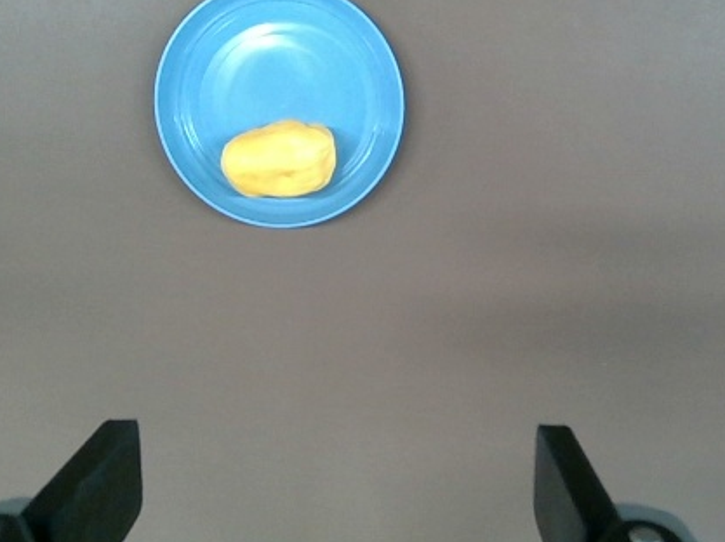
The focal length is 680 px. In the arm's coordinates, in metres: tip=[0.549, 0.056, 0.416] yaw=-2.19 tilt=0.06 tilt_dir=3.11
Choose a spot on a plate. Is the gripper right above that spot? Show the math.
Plate: at (270, 51)
Spot straight below the gripper: (354, 186)
Error right in the picture ~ -0.066 m
Error up in the picture ~ 0.110 m
Picture right, in the arm's axes = (cos(yaw), sin(yaw)) = (cos(-2.19), sin(-2.19)) = (-0.580, -0.814)
Picture up, in the arm's axes = (-sin(yaw), cos(yaw)) = (0.814, -0.580)
Move = error right * picture right + error up * picture up = -0.066 * (-0.580, -0.814) + 0.110 * (0.814, -0.580) = (0.128, -0.010) m
Goal = tip + move = (0.549, 0.056) + (0.128, -0.010) = (0.677, 0.046) m
Distance to move = sqrt(0.128**2 + (-0.010)**2) = 0.128 m
Lined up (within 0.02 m)? 0.128 >= 0.02, so no
